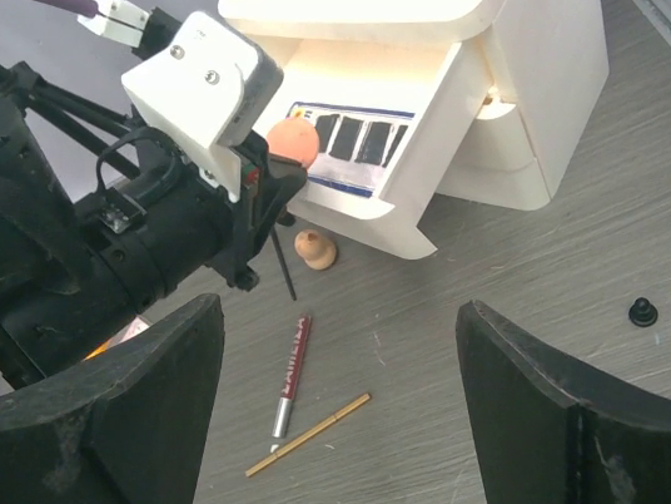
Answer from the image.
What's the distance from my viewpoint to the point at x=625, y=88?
54.0 centimeters.
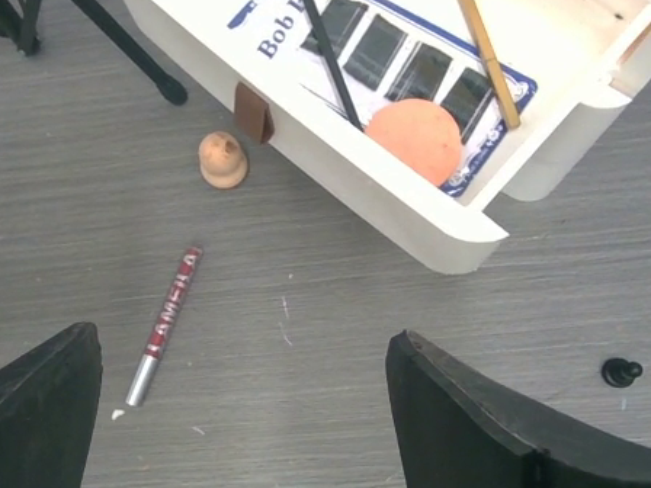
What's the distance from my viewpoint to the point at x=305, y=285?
49.1 centimeters.
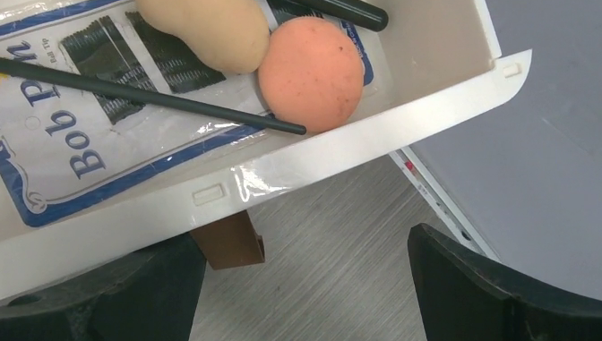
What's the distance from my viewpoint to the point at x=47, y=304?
7.1 centimeters.
